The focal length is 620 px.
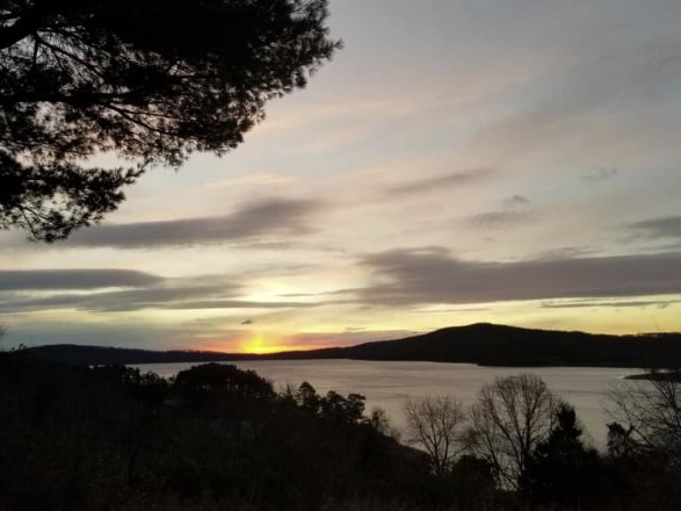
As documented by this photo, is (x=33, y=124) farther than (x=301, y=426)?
No

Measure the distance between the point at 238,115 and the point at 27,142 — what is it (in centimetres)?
299

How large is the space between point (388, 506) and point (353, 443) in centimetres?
2529

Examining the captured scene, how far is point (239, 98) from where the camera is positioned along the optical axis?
8.86m

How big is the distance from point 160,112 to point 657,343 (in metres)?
36.1

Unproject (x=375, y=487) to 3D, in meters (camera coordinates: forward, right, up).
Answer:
(14.01, 0.79, -5.23)

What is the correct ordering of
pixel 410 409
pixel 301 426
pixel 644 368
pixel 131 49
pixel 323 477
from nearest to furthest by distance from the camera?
1. pixel 131 49
2. pixel 323 477
3. pixel 301 426
4. pixel 644 368
5. pixel 410 409

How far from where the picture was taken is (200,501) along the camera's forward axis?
25.6 feet

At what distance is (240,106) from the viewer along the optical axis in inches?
357

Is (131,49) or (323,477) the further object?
(323,477)

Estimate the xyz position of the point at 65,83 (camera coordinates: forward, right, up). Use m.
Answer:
(8.11, -3.60, 2.26)

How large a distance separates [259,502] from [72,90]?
6079mm

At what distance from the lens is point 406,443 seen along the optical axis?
59017 mm

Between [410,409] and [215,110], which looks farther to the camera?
[410,409]

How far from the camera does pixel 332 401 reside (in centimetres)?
5359

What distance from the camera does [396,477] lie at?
18.2 m

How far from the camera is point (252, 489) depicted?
9.93m

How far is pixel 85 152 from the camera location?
9356 millimetres

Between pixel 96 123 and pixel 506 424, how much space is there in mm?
49078

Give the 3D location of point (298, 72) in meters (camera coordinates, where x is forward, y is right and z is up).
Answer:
(8.67, -0.58, 2.55)

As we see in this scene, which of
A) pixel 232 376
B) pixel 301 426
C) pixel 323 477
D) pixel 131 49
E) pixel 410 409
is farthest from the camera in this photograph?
pixel 410 409

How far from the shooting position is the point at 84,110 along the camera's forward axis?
886 centimetres

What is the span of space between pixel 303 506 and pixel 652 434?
85.8 feet
